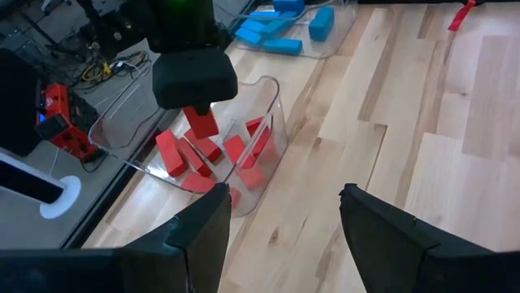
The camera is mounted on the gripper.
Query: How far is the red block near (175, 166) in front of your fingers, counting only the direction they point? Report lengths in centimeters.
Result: 27.8 centimeters.
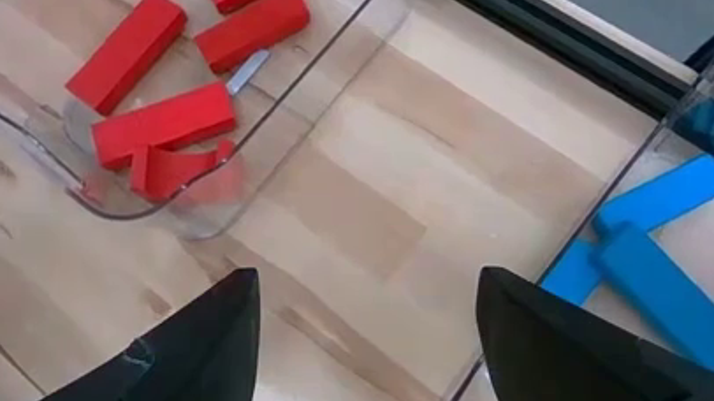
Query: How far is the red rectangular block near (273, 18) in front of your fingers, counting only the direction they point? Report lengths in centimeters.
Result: 29.6 centimeters.
